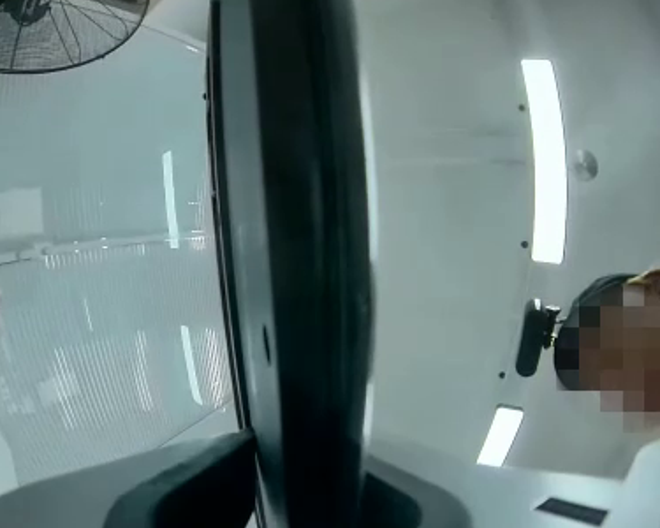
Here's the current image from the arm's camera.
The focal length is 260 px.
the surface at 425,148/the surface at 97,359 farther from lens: The surface at 425,148.
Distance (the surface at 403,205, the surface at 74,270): 2057 millimeters.
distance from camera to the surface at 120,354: 891 millimeters.
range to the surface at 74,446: 627 millimeters.
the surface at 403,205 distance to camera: 2043 millimeters.
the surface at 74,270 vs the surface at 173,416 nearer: The surface at 74,270.
